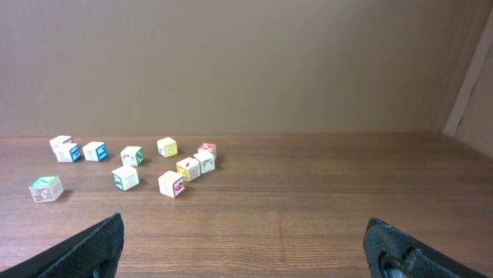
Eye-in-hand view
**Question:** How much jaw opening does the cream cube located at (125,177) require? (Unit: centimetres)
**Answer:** Roughly 3.9 cm.

